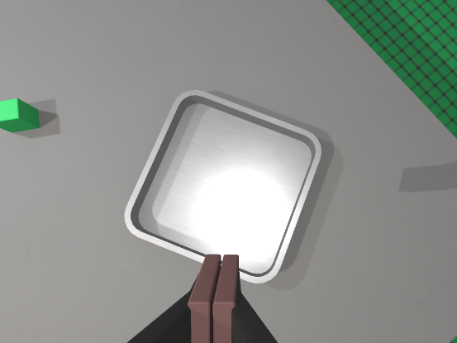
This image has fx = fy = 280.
In the wrist view, how should the gripper be shifted to sit in line with the block?
left 25.3 centimeters, then up 9.0 centimeters
Tell me how the hand must move, in its own frame, to be at the spot at pixel 301,31.
right 8.3 centimeters, then up 20.5 centimeters, then forward 28.2 centimeters
In which lateral direction, left or right, does the spot at pixel 124,304 sit relative to the gripper?
left
How much space is there between your fingertips and the tray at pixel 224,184?
around 21.9 centimeters
How far should the fingers shift up or down, in the wrist frame, to be in line with the spot at pixel 124,304?
down 12.4 centimeters
